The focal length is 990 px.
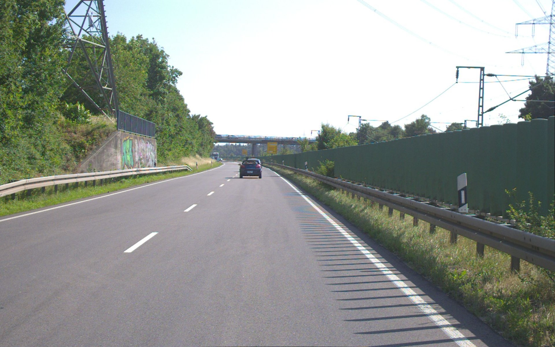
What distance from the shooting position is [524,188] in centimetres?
1203

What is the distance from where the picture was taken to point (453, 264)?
13.7m

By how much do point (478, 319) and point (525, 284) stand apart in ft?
6.96

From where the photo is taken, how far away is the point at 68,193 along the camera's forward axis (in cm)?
3438

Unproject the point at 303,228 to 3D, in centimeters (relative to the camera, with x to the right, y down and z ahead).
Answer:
(61, 125, 2151)

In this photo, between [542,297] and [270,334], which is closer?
[270,334]

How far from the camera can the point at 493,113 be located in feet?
185

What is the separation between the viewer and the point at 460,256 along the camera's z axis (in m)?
14.8

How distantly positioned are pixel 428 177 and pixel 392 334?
35.3ft

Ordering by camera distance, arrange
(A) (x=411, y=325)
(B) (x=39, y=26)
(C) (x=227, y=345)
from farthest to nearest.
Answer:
(B) (x=39, y=26) → (A) (x=411, y=325) → (C) (x=227, y=345)

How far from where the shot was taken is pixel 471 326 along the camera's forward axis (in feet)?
30.4

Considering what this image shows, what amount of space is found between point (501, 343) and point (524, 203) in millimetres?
3922

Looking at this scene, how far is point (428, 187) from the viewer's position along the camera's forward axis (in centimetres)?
1956

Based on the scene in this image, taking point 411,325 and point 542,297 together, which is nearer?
point 411,325

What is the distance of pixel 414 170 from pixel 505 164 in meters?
8.08

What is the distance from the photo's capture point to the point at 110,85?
63.0m

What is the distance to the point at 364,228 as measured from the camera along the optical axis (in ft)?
71.6

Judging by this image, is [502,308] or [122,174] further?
[122,174]

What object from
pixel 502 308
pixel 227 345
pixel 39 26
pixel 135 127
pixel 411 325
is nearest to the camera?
pixel 227 345

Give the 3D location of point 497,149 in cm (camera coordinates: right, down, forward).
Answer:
(306, -28, 1364)

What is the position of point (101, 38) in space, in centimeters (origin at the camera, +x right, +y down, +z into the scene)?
(-1324, -991, 7550)

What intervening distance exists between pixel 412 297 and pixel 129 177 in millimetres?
40246

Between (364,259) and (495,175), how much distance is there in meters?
2.56
